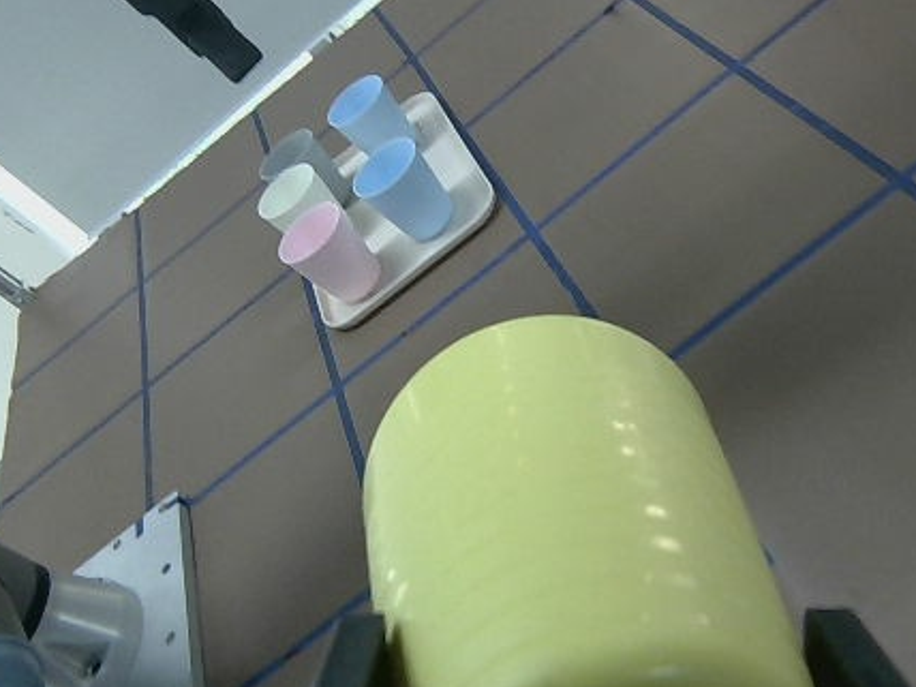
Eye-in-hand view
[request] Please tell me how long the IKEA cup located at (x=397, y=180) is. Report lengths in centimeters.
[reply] About 10.8 cm, I think.
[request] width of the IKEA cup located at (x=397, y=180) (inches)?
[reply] Just about 2.5 in.
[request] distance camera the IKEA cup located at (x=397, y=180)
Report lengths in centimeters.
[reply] Roughly 96.3 cm.
